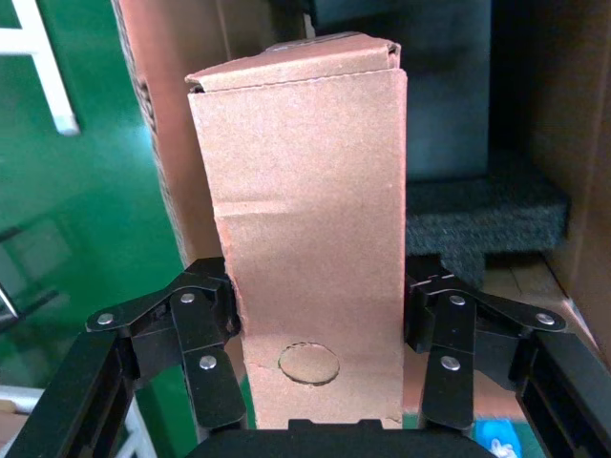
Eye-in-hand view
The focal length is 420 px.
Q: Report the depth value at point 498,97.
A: Around 52.4 cm
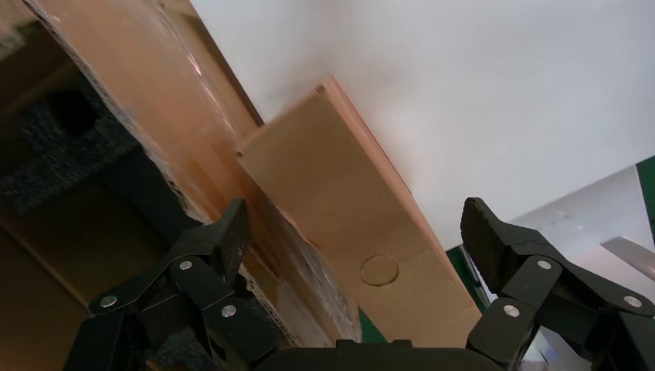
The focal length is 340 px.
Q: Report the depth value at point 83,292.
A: Around 39.1 cm
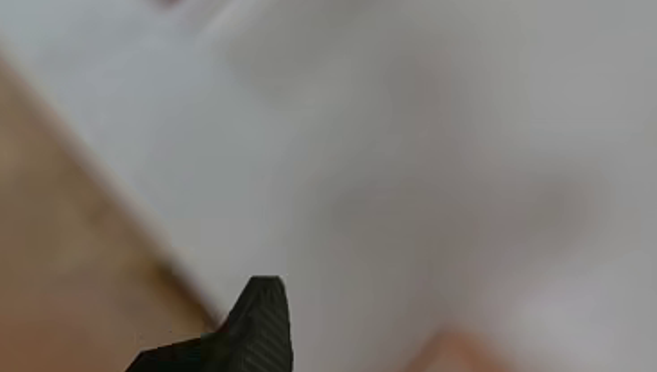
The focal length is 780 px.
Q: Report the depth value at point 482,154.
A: Around 34.0 cm
